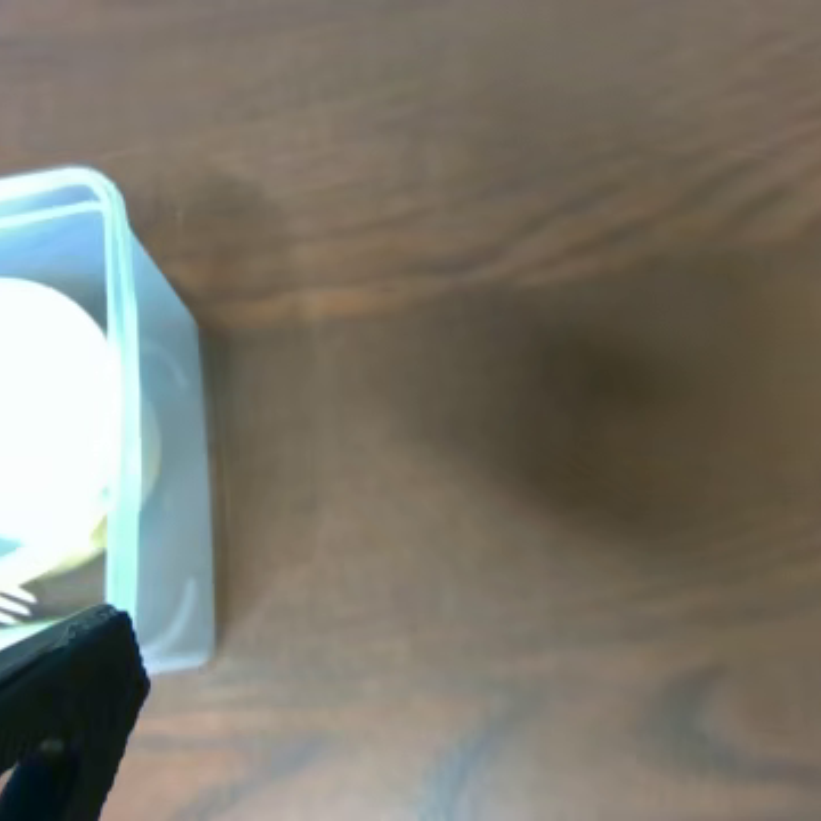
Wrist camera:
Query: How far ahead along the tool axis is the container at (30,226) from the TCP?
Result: ~0.205 m
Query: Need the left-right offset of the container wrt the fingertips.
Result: 0.171 m left
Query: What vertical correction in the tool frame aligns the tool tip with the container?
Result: 0.019 m up
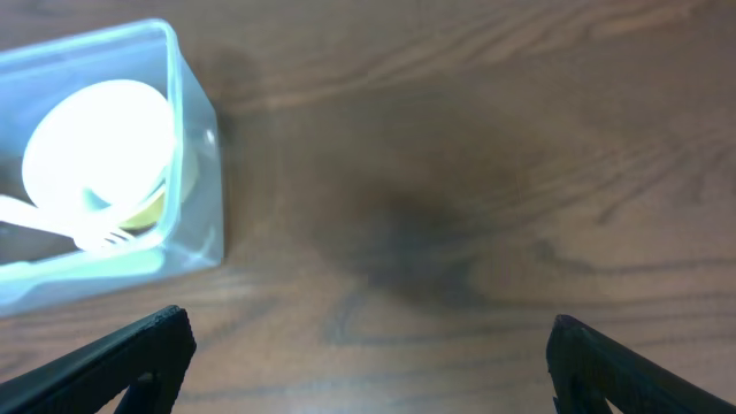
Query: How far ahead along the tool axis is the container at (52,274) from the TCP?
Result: ~0.122 m
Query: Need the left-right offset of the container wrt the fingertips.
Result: 0.199 m left
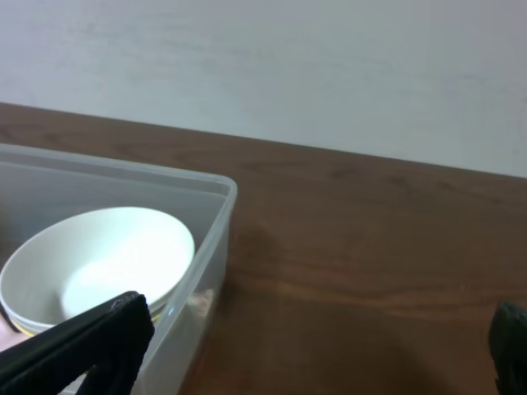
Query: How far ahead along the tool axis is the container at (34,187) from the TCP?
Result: ~0.209 m
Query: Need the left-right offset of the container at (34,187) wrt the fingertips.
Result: 0.246 m left
